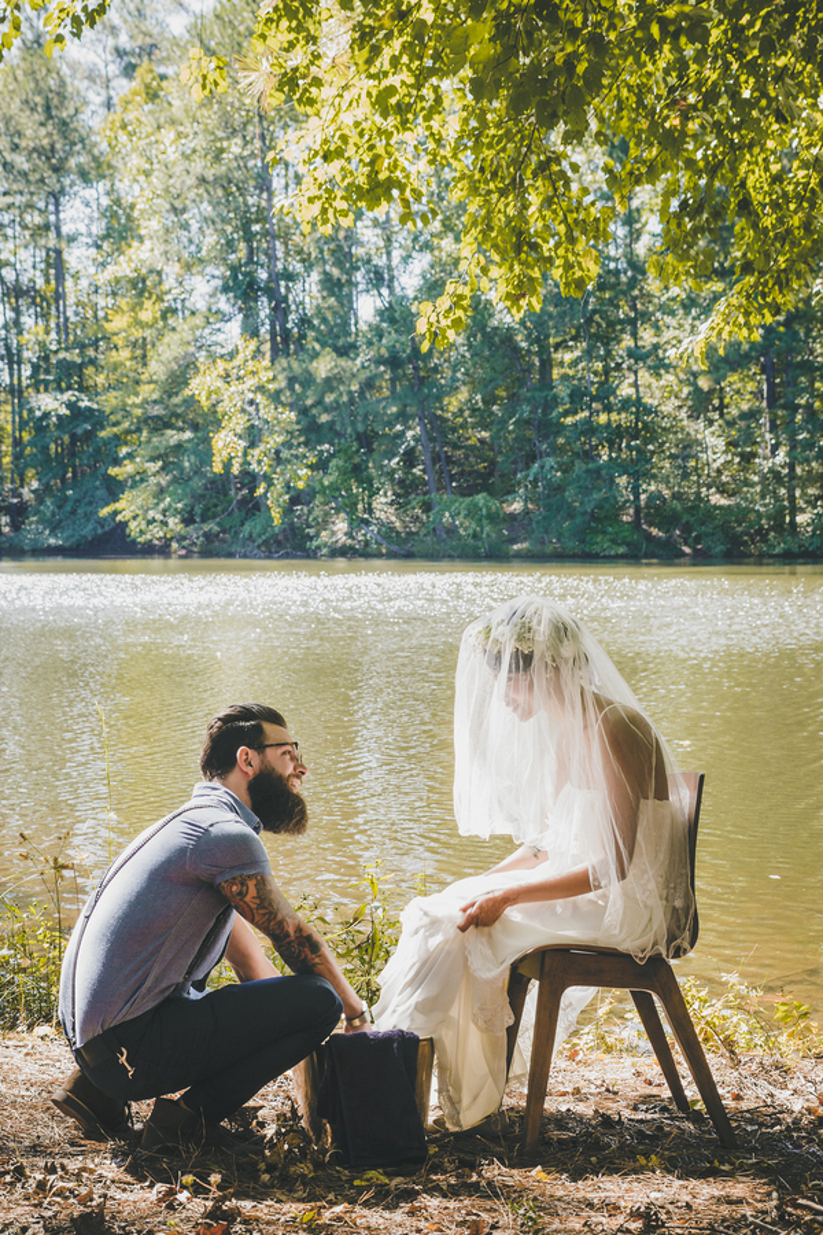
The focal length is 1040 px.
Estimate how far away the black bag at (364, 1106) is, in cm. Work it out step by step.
Endpoints: (374, 1031), (374, 1166)
Physical size ≈ 32.8 cm
Apparent size = 1166 − 1031 = 135 px
Depth = focal length × physical size ÷ apparent size = 1040 × 32.8 ÷ 135 = 252.7 cm
